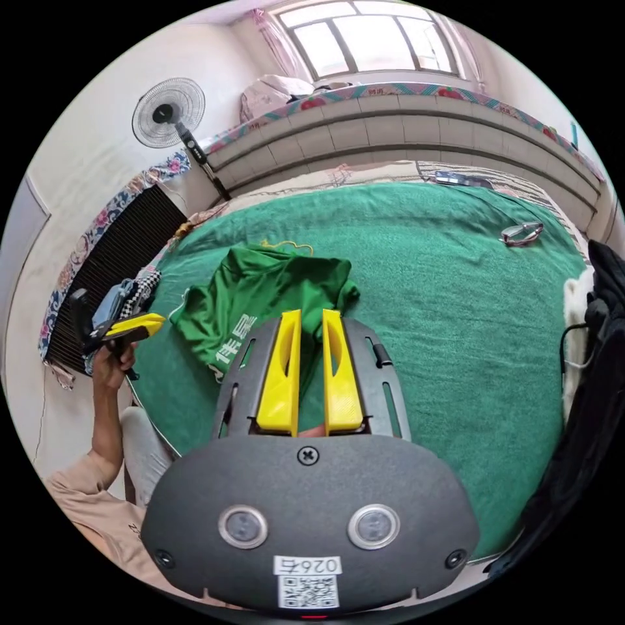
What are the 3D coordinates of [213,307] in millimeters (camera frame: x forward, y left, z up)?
(442, 265, 25)

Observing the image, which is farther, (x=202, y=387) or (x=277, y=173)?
(x=277, y=173)

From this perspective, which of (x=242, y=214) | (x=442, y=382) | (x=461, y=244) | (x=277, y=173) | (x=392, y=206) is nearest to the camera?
(x=442, y=382)

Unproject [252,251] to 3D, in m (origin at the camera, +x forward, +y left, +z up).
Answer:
(0.474, 0.170, 0.180)

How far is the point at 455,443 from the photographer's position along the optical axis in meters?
0.17

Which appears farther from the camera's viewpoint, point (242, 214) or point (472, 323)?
point (242, 214)

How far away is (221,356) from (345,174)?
73.5 cm

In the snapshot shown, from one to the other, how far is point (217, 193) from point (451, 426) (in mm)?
2187

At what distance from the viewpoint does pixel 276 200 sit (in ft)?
1.94

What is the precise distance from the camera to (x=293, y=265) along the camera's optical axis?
0.38 meters

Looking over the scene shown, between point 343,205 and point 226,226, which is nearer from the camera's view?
point 343,205

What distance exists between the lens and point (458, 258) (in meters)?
0.28

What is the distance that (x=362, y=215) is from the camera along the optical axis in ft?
1.34

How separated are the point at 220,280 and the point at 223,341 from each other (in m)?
0.20

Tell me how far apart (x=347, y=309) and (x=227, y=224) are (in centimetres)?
66.2

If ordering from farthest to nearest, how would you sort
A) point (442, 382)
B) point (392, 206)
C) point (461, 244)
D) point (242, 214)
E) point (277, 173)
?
point (277, 173) → point (242, 214) → point (392, 206) → point (461, 244) → point (442, 382)

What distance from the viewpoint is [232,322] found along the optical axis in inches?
15.28

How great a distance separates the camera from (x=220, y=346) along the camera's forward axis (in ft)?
1.15

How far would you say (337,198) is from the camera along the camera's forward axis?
467 millimetres

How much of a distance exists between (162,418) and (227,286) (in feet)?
1.31

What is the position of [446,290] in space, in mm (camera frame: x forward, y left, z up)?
(262, -226, 44)

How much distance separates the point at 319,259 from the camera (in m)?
0.35

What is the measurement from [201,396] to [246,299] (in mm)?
238
